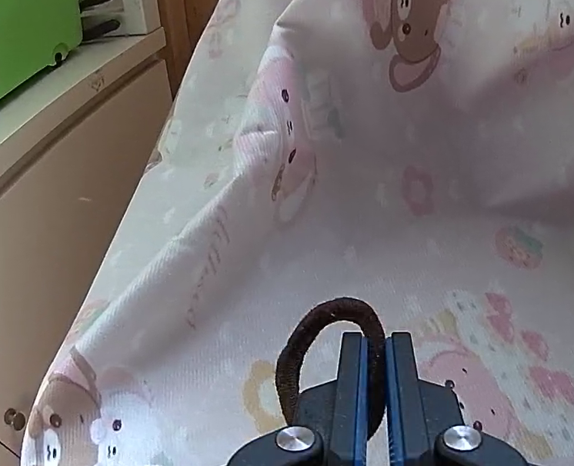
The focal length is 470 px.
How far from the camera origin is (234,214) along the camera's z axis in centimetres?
19.8

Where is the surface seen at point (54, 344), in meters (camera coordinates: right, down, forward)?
(-0.239, 0.110, 0.429)

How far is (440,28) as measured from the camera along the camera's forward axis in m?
0.233

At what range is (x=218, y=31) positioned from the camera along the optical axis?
1.000ft

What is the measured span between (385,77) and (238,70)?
0.106 metres

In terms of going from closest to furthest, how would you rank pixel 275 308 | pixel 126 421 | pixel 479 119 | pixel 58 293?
1. pixel 126 421
2. pixel 275 308
3. pixel 479 119
4. pixel 58 293

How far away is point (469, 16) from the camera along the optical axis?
0.220 m

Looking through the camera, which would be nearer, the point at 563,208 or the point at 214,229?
the point at 214,229

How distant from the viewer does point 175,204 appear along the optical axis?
0.898ft

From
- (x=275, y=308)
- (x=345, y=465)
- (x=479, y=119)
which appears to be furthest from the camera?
(x=479, y=119)

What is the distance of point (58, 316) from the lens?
432 millimetres

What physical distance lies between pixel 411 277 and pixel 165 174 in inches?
6.64

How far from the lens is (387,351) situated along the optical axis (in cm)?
11.2

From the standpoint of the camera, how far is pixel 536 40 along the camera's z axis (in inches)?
7.66

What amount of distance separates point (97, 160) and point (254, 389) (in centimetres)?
36.4

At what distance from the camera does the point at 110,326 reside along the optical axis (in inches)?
7.14

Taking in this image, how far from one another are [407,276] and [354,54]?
11.8 cm

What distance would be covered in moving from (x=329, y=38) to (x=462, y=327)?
158 millimetres

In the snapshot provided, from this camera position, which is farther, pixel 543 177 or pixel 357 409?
pixel 543 177

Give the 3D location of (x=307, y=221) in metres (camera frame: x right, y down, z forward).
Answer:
(0.010, -0.006, 0.237)

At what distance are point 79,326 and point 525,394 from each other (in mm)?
212

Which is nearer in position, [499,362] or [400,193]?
[499,362]

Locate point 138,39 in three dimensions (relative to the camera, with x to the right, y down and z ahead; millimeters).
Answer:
(-175, -214, 486)
